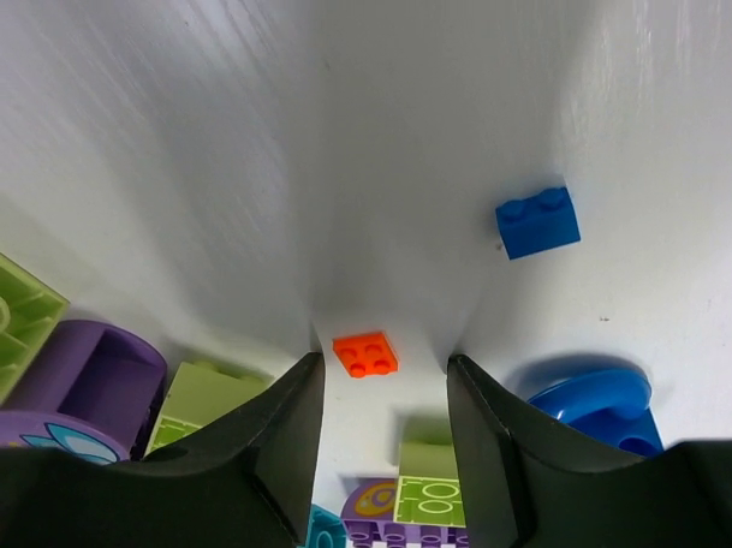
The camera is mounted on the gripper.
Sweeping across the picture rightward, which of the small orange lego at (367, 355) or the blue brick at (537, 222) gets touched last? the blue brick
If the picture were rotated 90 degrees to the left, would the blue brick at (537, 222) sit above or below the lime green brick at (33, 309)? above
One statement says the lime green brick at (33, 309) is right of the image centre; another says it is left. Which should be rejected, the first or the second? the first
